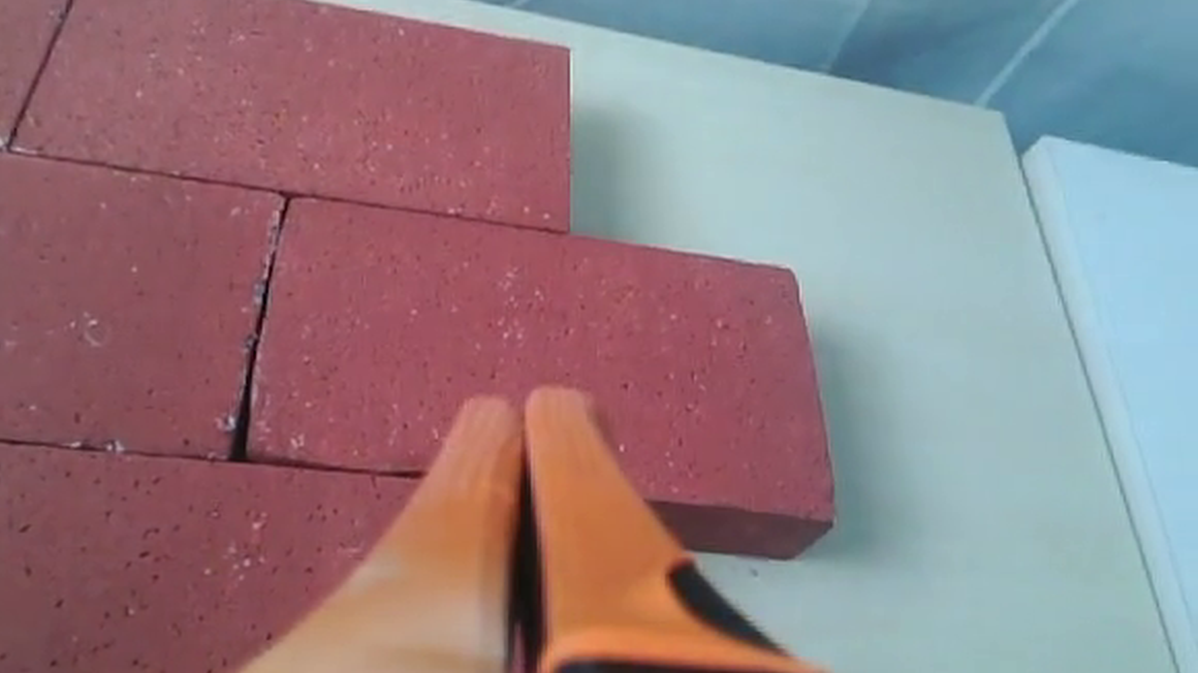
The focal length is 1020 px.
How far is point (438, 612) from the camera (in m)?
0.073
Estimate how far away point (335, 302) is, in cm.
41.0
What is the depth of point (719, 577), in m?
0.435
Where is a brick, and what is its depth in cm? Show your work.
Position in the image: (180, 77)
Opposite edges: (53, 55), (567, 136)
Apparent size = √((567 − 53)² + (136 − 55)²) = 520 px
Physical size ≈ 23.2 cm
Depth = focal length × physical size / apparent size = 1020 × 23.2 / 520 = 45.5 cm
